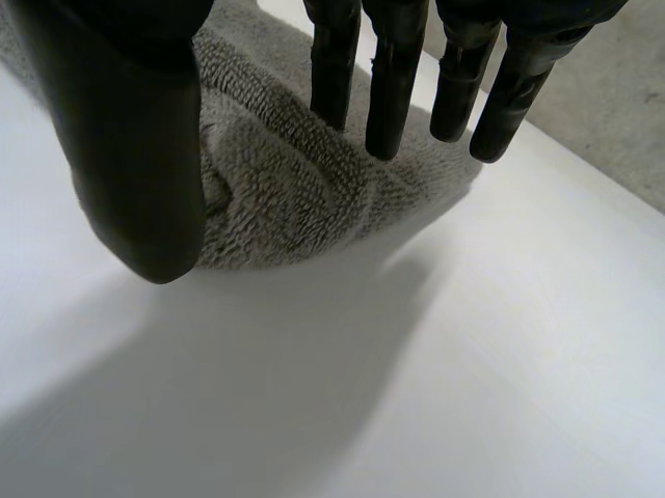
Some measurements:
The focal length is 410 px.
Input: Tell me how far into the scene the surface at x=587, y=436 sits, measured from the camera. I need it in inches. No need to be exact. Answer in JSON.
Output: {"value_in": 9}
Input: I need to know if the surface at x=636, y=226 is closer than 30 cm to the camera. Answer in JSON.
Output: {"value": false}
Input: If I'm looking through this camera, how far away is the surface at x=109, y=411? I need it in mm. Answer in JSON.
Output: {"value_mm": 154}
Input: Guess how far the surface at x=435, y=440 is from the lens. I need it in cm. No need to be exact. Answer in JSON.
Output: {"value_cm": 19}
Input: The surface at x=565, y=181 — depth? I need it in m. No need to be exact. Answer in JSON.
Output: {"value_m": 0.45}
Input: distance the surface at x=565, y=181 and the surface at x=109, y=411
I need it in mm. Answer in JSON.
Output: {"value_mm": 479}
